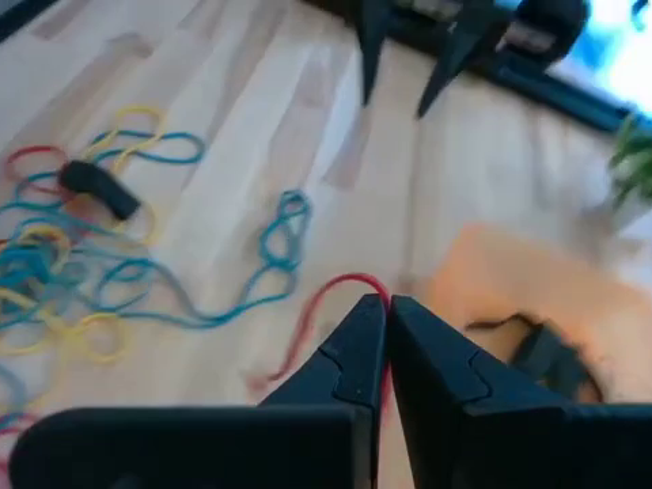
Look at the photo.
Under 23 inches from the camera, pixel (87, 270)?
yes
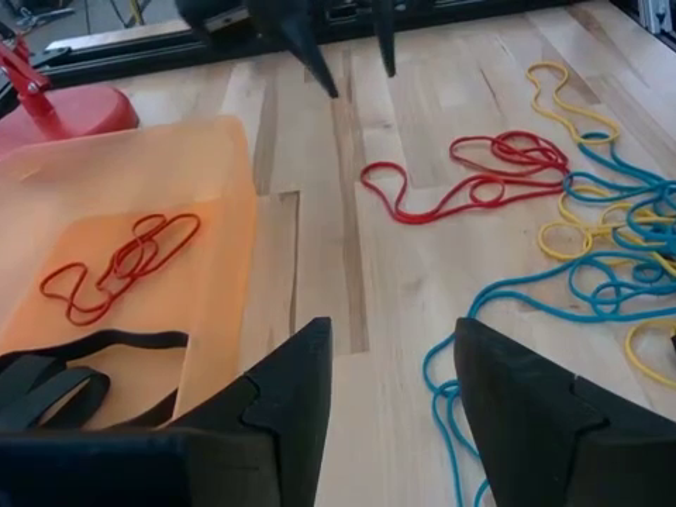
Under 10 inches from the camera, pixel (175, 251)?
no
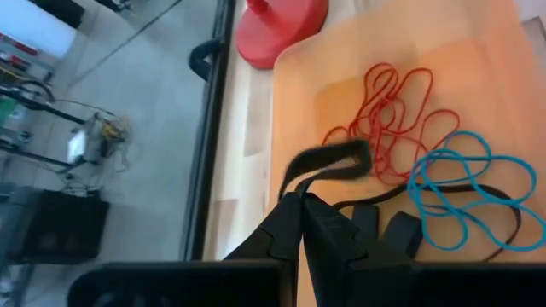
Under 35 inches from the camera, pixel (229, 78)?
yes
